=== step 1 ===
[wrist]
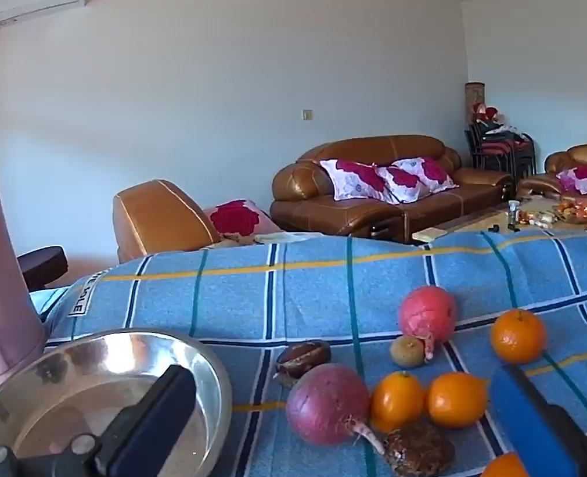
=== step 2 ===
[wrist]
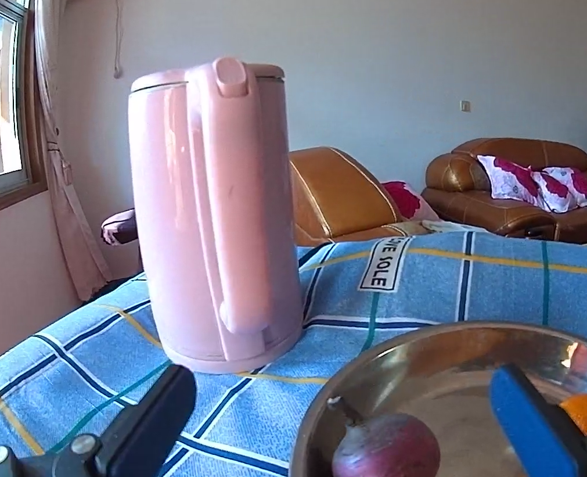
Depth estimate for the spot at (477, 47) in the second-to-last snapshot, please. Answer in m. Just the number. 3.65
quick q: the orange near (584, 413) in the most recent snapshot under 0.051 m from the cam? nope
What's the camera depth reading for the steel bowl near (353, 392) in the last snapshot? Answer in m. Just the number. 0.19
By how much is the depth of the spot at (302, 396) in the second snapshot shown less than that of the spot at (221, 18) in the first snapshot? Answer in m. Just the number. 2.08
